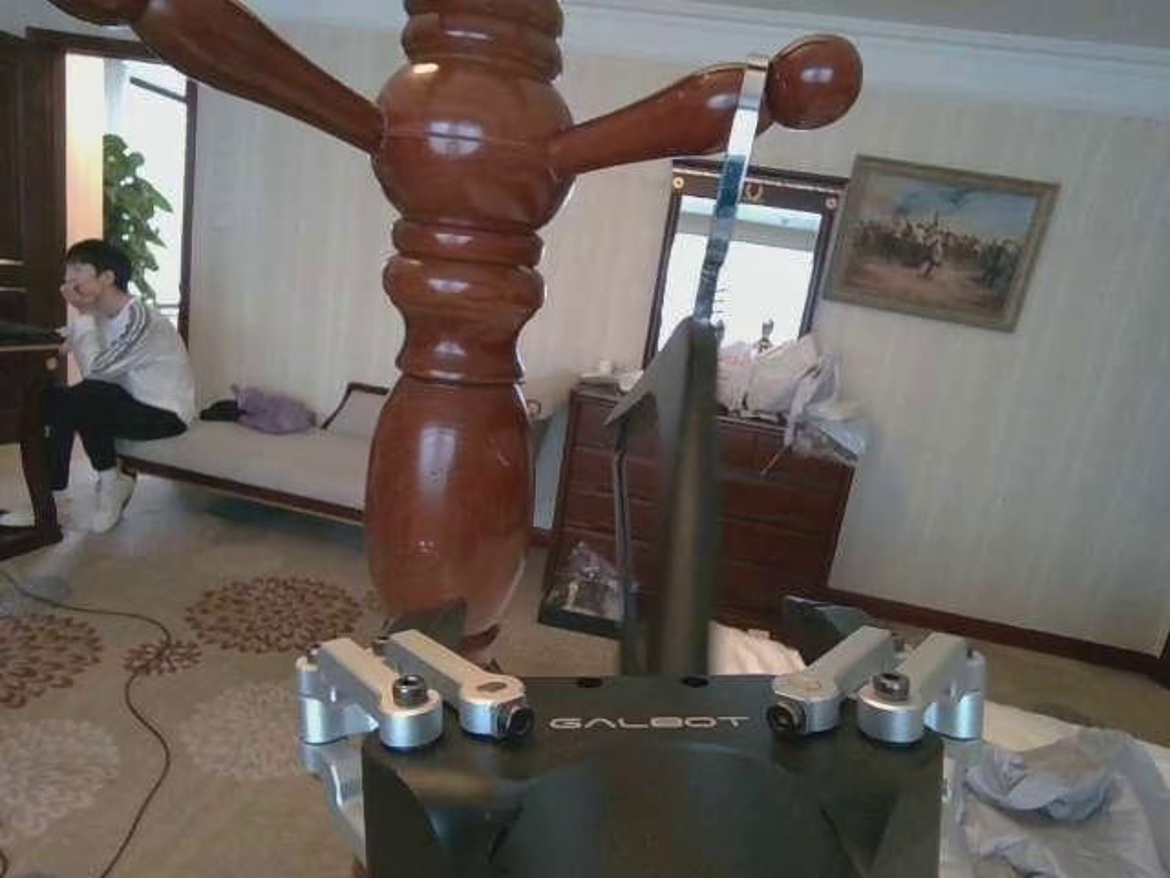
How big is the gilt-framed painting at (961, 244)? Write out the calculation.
Physical span ≈ 81.5 cm
Edge pixels: (839, 223), (1035, 258)
Apparent span = √((1035 − 839)² + (258 − 223)²) = 199 px
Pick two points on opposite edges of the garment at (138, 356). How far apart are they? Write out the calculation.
Physical span ≈ 33.1 cm
Edge pixels: (124, 387), (158, 314)
Apparent span = √((158 − 124)² + (387 − 314)²) = 81 px
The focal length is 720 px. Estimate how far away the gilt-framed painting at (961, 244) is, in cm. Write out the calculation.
Depth = focal length × physical span ÷ apparent span = 720 × 81.5 ÷ 199 = 294.9 cm
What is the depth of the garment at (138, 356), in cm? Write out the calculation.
Depth = focal length × physical span ÷ apparent span = 720 × 33.1 ÷ 81 = 294.2 cm
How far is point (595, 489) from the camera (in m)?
3.02
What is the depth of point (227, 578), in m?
2.74
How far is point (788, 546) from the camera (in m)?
2.92
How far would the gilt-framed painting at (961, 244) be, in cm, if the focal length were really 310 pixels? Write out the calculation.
Depth = focal length × physical span ÷ apparent span = 310 × 81.5 ÷ 199 = 127.0 cm
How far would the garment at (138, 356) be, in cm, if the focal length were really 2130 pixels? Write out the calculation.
Depth = focal length × physical span ÷ apparent span = 2130 × 33.1 ÷ 81 = 870.4 cm
